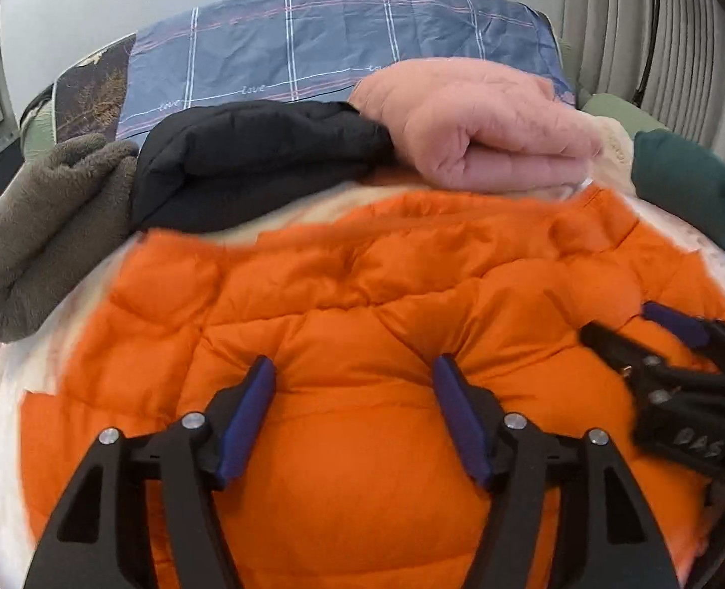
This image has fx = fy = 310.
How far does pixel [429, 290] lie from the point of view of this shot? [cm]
11.9 cm.
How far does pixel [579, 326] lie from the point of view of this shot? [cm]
10.5 cm.
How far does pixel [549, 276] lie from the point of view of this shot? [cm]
11.3 cm.
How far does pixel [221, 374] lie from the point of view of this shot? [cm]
10.2 cm.
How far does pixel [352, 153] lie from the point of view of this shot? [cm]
25.4 cm.
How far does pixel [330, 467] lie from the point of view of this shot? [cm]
7.6 cm.
